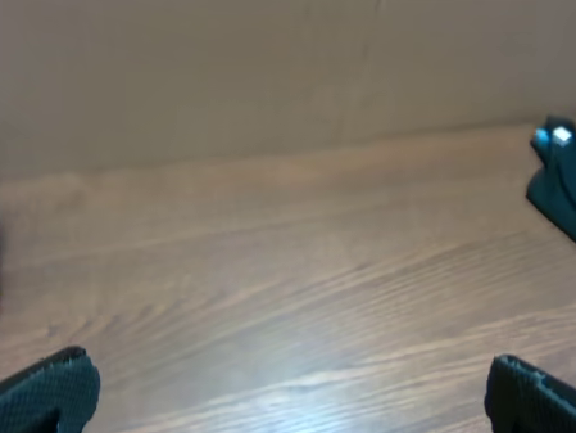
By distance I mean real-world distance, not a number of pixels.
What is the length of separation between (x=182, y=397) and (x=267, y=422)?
0.083 metres

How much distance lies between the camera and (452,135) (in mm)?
776

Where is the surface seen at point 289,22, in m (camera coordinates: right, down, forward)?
(0.002, -0.242, 0.523)

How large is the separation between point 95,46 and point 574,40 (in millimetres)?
757

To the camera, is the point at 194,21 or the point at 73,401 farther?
the point at 194,21

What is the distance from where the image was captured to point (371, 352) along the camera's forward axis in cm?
44.6

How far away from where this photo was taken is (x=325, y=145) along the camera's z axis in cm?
70.7

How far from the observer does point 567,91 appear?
0.814 metres

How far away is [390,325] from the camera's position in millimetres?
472

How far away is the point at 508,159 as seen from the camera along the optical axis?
2.416 ft

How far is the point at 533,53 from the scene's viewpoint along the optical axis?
701 millimetres

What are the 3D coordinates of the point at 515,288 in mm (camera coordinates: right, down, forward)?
(293, 93, 531)

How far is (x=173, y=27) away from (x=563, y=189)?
25.23 inches

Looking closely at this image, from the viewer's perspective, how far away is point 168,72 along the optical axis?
0.525 meters

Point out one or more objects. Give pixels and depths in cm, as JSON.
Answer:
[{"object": "plain brown wall", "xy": [264, 66], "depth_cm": 56.1}]

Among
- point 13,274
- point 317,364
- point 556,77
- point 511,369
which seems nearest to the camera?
point 511,369

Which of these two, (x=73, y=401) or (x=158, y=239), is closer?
(x=73, y=401)

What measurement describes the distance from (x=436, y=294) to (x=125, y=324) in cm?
36.3
